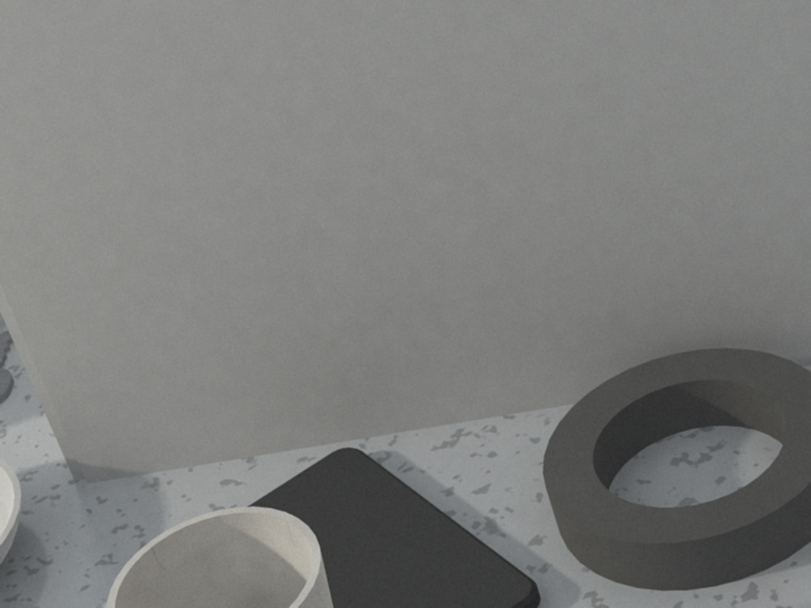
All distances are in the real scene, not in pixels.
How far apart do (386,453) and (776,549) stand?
0.634ft

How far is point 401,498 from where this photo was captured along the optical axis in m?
1.088

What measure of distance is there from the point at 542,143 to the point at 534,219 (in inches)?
1.41

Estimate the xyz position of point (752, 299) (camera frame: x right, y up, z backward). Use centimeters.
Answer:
(13.9, 0.2, -108.3)

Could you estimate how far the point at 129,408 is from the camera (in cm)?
114.1

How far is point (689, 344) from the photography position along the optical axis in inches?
43.25

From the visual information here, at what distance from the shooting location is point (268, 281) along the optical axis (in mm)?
1096

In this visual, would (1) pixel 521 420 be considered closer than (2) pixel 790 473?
No

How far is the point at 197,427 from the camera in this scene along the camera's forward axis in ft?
3.754

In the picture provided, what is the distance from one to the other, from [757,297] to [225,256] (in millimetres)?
215

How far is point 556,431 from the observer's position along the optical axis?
1070 mm

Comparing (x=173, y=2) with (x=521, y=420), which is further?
(x=521, y=420)

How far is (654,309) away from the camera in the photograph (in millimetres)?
1089

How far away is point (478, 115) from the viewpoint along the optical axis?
1041mm

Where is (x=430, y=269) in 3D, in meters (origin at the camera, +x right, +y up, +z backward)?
(0.010, 0.014, -1.086)

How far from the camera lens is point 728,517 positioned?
100.1cm

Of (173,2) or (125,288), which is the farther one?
(125,288)

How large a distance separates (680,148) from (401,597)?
204mm

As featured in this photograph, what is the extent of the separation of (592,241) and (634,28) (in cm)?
9.9

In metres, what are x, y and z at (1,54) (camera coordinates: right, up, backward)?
(-0.156, 0.096, -1.041)
